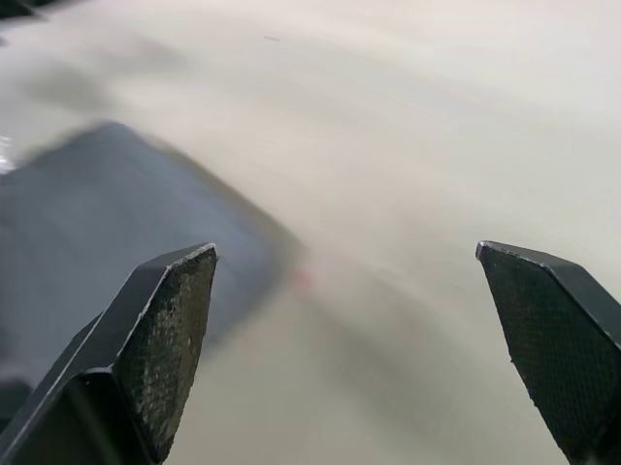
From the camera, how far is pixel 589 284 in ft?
0.223

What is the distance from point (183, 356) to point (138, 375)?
1.7 cm

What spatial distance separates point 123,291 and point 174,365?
0.67 inches

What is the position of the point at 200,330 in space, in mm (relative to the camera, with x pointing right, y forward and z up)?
(-26, 87, -22)

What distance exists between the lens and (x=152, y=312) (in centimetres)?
6.3

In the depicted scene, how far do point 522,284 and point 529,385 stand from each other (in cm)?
2.1

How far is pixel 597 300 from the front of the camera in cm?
6.4

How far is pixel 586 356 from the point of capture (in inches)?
2.43

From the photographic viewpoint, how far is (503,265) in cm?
8.9

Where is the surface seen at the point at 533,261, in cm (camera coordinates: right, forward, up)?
(4.5, 7.6, -0.5)

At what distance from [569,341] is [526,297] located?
0.014 meters

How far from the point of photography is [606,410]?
0.198 feet

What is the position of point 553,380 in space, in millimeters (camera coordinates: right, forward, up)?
(46, 70, -28)

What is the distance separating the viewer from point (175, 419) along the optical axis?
71 millimetres

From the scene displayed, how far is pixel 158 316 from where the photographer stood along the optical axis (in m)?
0.065

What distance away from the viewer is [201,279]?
0.089 metres
